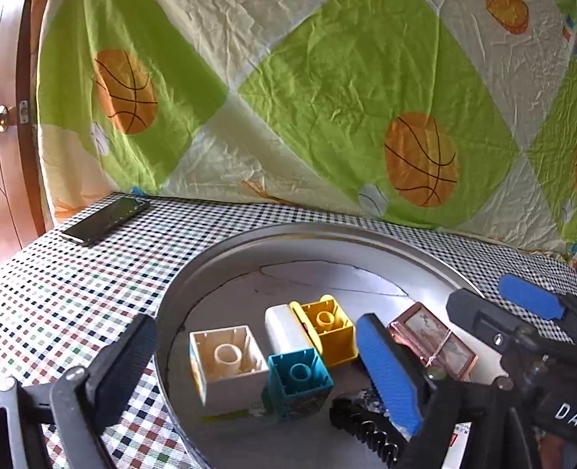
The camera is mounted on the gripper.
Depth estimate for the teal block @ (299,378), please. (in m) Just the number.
0.150
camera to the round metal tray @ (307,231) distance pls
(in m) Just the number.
0.287
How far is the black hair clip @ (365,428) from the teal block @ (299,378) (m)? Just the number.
0.053
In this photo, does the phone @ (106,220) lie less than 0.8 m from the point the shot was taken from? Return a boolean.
true
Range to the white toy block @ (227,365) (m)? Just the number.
0.112
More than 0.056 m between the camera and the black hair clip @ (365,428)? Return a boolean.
true
